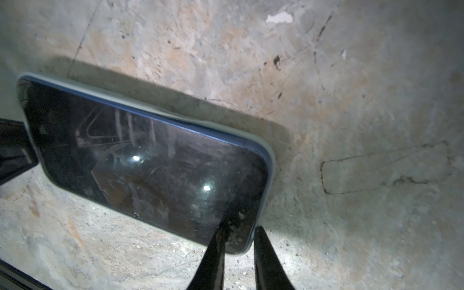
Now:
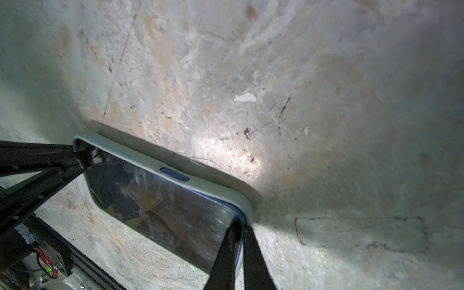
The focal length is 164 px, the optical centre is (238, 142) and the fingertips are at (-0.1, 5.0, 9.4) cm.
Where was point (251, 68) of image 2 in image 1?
out of view
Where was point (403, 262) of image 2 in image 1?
[426, 194]
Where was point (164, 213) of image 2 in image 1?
[157, 176]
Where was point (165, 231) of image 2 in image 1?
[157, 202]
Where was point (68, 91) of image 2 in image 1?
[21, 16]
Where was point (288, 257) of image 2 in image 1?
[309, 213]
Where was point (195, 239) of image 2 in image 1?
[200, 204]
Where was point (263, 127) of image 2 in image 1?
[297, 53]
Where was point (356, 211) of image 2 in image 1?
[386, 144]
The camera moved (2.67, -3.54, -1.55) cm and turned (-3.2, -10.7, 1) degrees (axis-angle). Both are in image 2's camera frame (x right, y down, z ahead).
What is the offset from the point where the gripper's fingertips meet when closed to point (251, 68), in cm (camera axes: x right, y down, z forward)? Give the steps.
Same point in image 1: out of view, so can't triangulate
Depth ≈ 7.5 cm
Right of the camera ≈ 0.6 cm
Down from the camera ≈ -3.2 cm
From the fingertips = (right, down, depth) - fingertips = (0.6, -3.2, 7.5) - (-0.1, 5.0, 9.4) = (0.7, -8.2, -1.9) cm
Between the fingers? no
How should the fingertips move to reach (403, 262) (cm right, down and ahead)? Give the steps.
Same point in image 1: (426, 194)
Lens distortion: small
Corrected for the turn = (426, 194) rotated by (3.2, 10.7, -1) degrees = (513, 193)
Disparity in x = 513 - 403 = 110 px
Pixels from centre = 513 - 238 = 275 px
Depth = (focal length · move right - pixels from centre · move ahead) / disparity = (164 · 2.67 - 275 · (-1.55)) / 110 = (437.88 - (-426.25)) / 110 = 864.13 / 110 = 7.9 cm
Right of the camera ≈ 8.0 cm
Down from the camera ≈ 5.4 cm
From the fingertips = (right, down, depth) - fingertips = (8.0, 5.4, 7.9) - (-0.1, 5.0, 9.4) = (8.1, 0.4, -1.5) cm
Between the fingers? no
